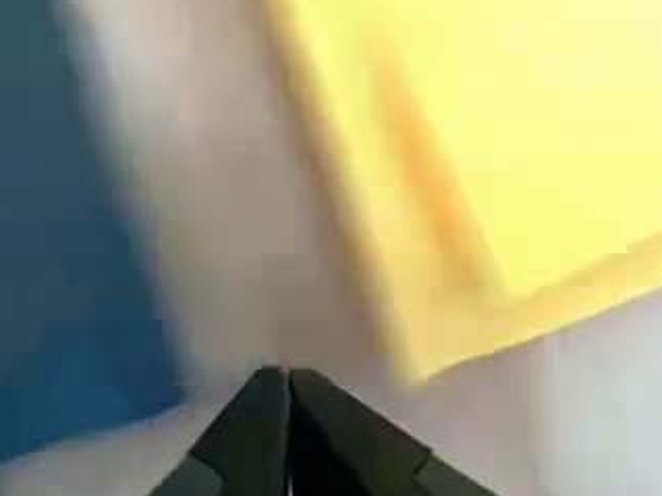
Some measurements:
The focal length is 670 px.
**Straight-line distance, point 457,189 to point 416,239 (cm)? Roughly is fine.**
1 cm

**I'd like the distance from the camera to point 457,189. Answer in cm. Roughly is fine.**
12 cm

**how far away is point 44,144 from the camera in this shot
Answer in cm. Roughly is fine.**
10 cm

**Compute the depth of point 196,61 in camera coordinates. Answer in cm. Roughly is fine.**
11 cm

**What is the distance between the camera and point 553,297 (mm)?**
125 mm

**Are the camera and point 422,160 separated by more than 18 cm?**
no

